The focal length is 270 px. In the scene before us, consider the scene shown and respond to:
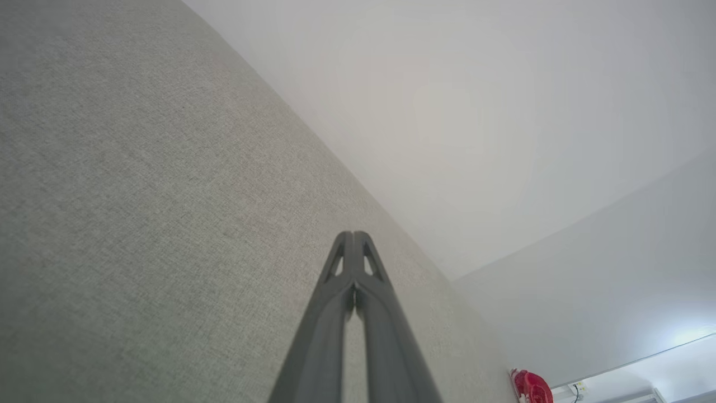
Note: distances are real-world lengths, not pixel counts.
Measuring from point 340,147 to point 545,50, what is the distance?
47.1cm

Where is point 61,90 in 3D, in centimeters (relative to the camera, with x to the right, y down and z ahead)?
(-20.0, -8.3, 17.1)

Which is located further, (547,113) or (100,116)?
(547,113)

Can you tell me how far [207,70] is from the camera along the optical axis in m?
0.310

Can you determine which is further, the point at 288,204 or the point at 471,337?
the point at 471,337

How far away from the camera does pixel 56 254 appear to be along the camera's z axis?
13.2 centimetres

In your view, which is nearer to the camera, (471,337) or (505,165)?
(471,337)

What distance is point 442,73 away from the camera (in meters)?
0.588

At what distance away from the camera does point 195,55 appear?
1.029 feet

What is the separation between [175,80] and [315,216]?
191 millimetres

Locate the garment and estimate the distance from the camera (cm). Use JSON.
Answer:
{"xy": [531, 387], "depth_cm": 53.6}

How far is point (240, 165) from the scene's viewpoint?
0.258 m

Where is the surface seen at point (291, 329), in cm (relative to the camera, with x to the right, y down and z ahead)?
(-5.2, 9.0, 20.9)

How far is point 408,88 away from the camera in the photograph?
61.1 cm

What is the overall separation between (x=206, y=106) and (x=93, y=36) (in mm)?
100

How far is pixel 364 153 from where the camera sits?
699 mm

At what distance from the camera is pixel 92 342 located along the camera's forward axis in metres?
0.128

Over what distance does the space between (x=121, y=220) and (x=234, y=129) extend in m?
0.152
